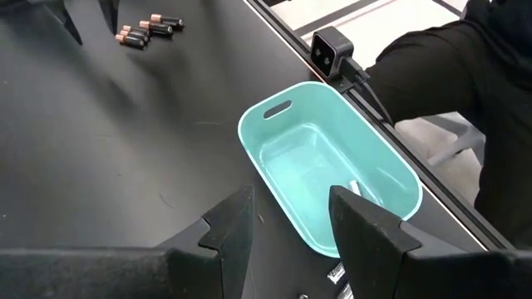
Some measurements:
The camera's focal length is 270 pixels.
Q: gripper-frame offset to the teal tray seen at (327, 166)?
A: right 0.053m, down 0.057m, forward 0.170m
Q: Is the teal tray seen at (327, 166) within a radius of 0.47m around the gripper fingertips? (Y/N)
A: Y
